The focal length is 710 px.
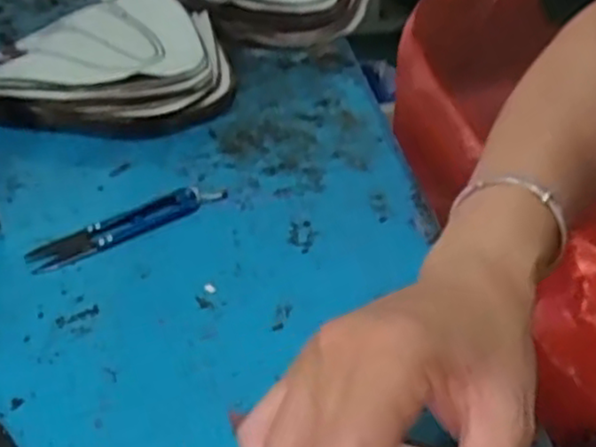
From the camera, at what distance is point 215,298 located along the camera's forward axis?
379 millimetres

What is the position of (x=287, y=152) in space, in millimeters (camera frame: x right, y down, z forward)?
(-7, -52, 516)

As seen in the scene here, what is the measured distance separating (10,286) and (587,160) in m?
0.31

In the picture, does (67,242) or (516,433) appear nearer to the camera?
(516,433)

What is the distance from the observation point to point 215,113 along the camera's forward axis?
0.57 m

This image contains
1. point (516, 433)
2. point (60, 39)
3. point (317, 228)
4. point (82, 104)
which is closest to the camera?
point (516, 433)

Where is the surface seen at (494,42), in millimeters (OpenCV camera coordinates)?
(186, -171, 657)

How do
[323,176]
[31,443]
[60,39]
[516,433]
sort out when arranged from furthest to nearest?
[60,39], [323,176], [31,443], [516,433]

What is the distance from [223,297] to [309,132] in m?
0.21

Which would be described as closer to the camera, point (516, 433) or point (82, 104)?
point (516, 433)

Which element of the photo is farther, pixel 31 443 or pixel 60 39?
pixel 60 39

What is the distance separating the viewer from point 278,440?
235 mm

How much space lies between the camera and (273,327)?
360mm

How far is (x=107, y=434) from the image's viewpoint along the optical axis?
30.6 cm

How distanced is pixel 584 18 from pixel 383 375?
10.71 inches

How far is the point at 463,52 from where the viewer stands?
67.3 centimetres

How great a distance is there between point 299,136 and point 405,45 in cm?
10.6

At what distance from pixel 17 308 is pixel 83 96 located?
0.21m

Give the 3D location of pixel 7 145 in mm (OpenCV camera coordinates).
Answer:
(-219, -59, 540)

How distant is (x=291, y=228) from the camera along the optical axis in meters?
0.43

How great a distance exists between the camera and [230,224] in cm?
43.7

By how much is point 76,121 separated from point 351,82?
236 mm

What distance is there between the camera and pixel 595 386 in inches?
13.66
